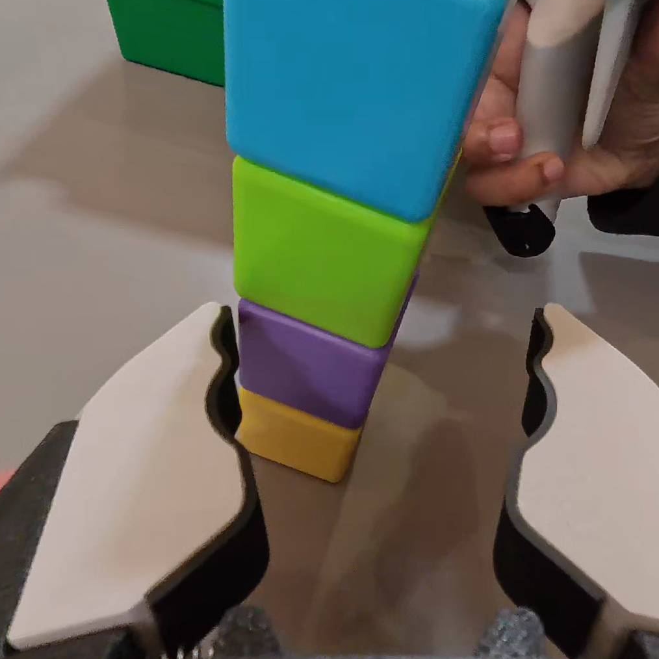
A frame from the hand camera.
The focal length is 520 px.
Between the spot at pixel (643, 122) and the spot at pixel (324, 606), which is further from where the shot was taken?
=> the spot at pixel (643, 122)
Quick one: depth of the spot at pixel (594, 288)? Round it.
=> approximately 29 cm
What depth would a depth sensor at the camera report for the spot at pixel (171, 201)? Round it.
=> approximately 28 cm
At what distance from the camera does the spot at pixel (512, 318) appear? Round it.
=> approximately 27 cm
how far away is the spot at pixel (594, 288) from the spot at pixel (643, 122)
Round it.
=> approximately 11 cm
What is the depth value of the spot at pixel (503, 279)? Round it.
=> approximately 28 cm
